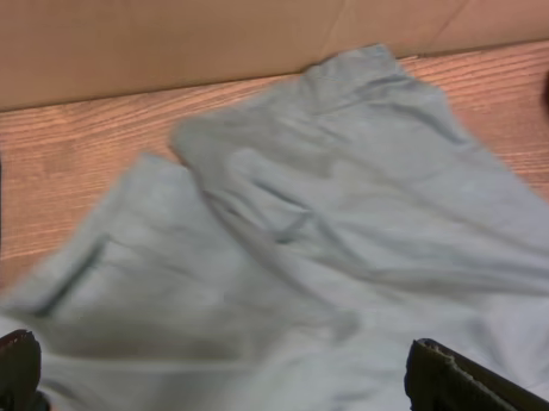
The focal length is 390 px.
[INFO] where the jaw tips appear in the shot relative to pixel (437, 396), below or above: Above
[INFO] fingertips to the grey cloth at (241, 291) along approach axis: 25.5 centimeters
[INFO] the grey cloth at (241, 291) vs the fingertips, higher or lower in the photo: Higher
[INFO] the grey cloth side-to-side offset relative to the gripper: Right 1.6 centimeters
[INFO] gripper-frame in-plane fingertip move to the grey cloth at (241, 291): Right 1.6 centimeters; down 17.5 centimeters
